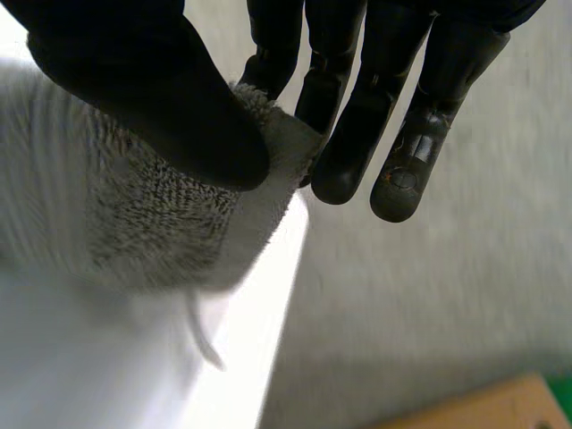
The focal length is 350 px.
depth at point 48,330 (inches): 7.2
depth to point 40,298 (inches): 7.3
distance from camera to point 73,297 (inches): 7.9
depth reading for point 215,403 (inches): 9.7
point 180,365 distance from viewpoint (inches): 9.3
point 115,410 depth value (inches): 7.5
